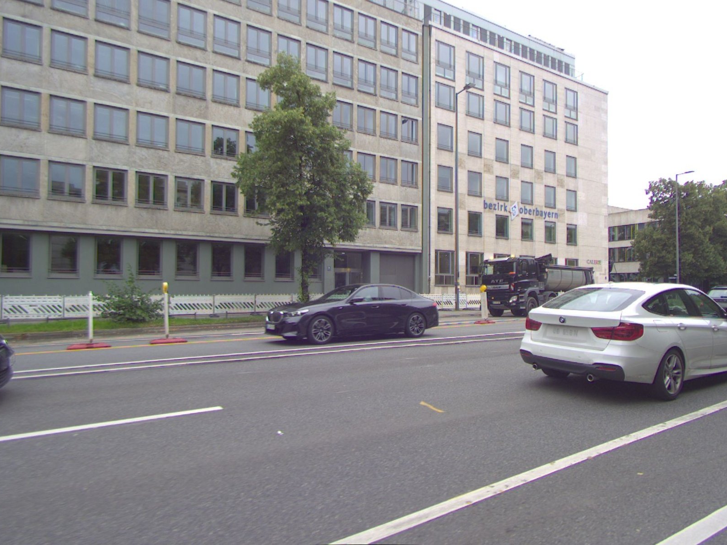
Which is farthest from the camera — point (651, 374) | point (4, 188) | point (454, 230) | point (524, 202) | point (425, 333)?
point (524, 202)

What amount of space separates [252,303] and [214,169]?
746cm

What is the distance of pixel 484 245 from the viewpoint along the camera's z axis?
116 ft

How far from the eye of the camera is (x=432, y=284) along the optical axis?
3266 centimetres

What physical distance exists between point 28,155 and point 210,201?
8183 millimetres

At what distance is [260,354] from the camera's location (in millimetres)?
8670

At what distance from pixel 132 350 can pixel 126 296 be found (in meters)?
9.03

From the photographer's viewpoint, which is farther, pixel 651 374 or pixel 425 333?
pixel 425 333

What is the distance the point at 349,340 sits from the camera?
35.8 ft

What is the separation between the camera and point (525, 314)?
552 cm

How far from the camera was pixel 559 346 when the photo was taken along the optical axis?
5220 mm

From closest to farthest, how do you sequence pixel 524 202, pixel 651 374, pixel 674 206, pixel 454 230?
pixel 651 374 → pixel 454 230 → pixel 524 202 → pixel 674 206

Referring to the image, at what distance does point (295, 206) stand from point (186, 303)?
8.05 m

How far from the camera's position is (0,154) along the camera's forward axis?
66.7ft

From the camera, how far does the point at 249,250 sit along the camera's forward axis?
31.4m

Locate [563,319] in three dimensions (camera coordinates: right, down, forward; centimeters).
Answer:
(233, 52, 518)

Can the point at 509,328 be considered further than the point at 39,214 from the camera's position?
No

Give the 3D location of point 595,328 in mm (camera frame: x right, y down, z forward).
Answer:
(2701, 630, 5171)

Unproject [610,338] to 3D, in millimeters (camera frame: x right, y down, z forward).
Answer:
(2873, 740, 5164)

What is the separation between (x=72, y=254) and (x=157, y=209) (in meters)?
7.68

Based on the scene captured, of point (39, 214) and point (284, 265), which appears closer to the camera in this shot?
point (39, 214)

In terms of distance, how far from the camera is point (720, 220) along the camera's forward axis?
205ft

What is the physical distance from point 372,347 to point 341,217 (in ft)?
46.5
